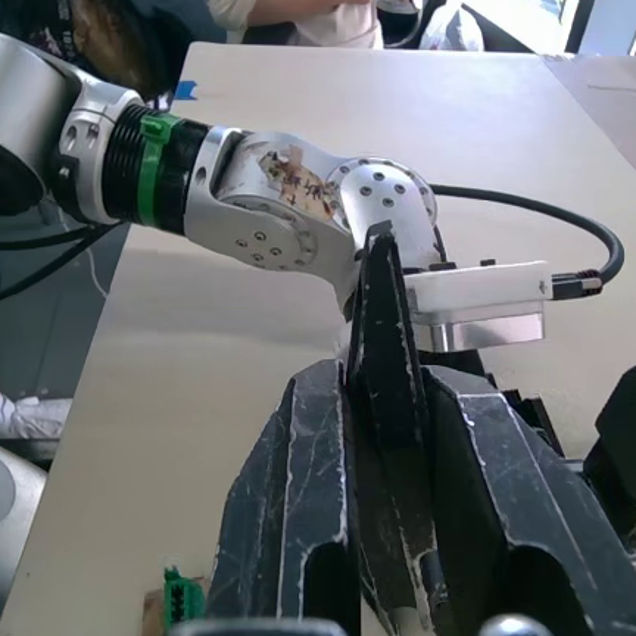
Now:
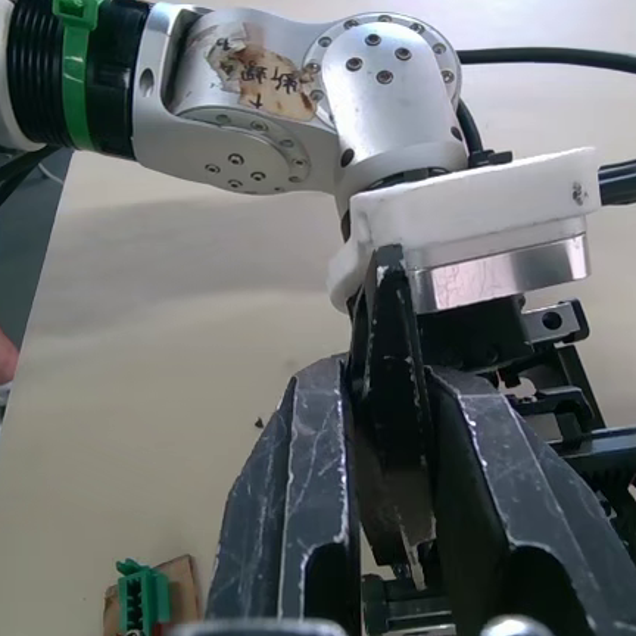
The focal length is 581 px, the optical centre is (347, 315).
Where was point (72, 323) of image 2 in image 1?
[123, 366]
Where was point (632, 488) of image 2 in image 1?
hidden
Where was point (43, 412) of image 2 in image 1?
[94, 439]
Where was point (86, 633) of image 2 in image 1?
[124, 629]
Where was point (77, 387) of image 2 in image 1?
[125, 422]
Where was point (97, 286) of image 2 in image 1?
[147, 338]
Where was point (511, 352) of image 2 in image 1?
hidden
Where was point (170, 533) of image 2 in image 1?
[201, 553]
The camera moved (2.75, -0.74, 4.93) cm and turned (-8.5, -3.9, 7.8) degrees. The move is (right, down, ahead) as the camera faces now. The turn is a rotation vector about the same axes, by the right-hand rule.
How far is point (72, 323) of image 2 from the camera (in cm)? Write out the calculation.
Same point in image 1: (123, 366)
Lens distortion: small
With the camera's turn undone = (123, 366) rotated by (8.5, 3.9, -7.8) degrees = (171, 306)
Parallax in x = 171 - 72 = 99 px
Pixels from centre = 171 - 347 = -176 px
Depth = (focal length × move right - pixels from centre × move ahead) / parallax = (581 × 2.75 - (-176) × 4.93) / 99 = (1597.75 - (-867.68)) / 99 = 2465.43 / 99 = 24.9 cm
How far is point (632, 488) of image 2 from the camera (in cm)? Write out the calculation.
Same point in image 1: hidden, so can't triangulate
Depth ≈ 14.1 cm
